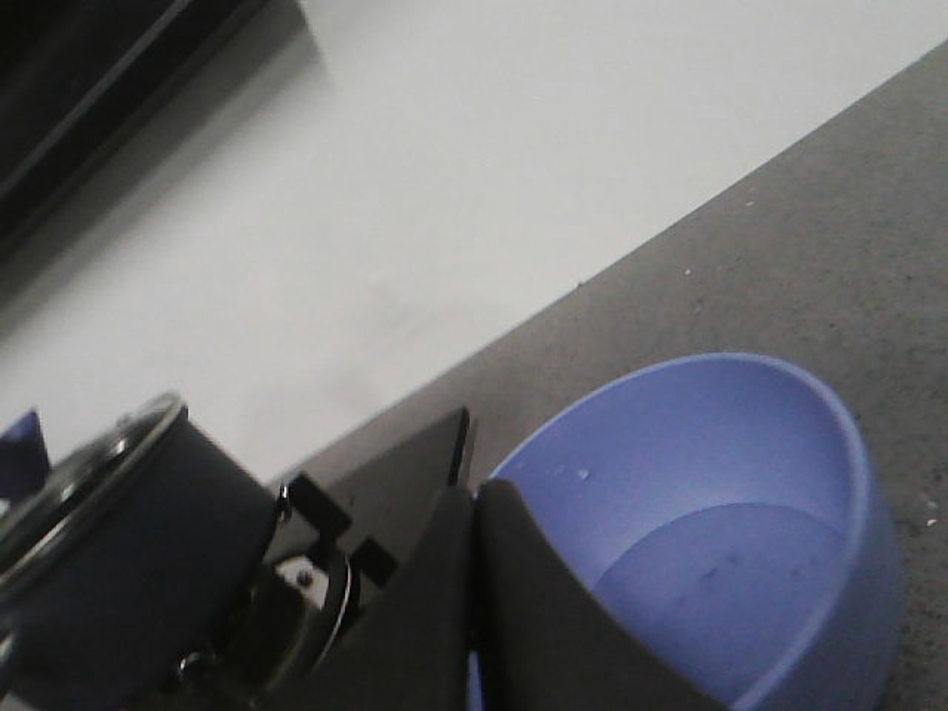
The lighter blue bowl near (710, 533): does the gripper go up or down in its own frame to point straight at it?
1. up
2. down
2.
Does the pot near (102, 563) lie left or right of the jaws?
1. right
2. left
2.
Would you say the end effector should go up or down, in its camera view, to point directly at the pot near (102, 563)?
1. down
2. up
1.
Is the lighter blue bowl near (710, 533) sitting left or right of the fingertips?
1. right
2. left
1.
